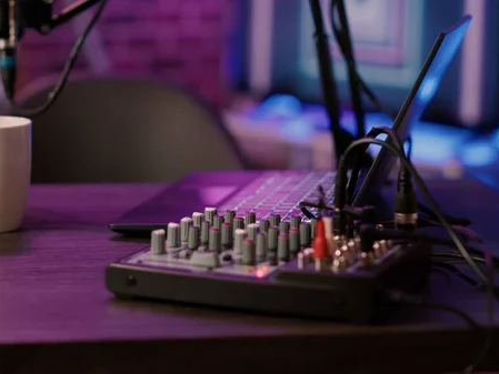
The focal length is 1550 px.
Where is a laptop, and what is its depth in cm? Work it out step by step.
Position in the image: (289, 181)
Edge pixels: (116, 231), (466, 31)
Apparent size = sqrt((466 - 116)**2 + (231 - 31)**2) = 403 px
Real size ~ 39.5 cm
Distance from the camera = focal length * real size / apparent size = 1550 * 39.5 / 403 = 151.9 cm
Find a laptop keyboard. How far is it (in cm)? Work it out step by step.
Position in the image: (281, 192)
Edge pixels: (218, 208), (335, 179)
Apparent size = sqrt((335 - 218)**2 + (208 - 179)**2) = 121 px
Real size ~ 11.9 cm
Distance from the camera = focal length * real size / apparent size = 1550 * 11.9 / 121 = 152.4 cm
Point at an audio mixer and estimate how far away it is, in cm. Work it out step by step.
Position in the image: (270, 265)
Edge pixels: (112, 263), (428, 272)
Apparent size = sqrt((428 - 112)**2 + (272 - 263)**2) = 316 px
Real size ~ 25.0 cm
Distance from the camera = focal length * real size / apparent size = 1550 * 25.0 / 316 = 122.6 cm
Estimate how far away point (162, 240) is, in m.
1.263
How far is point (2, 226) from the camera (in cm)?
148.9
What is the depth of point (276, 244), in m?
1.245
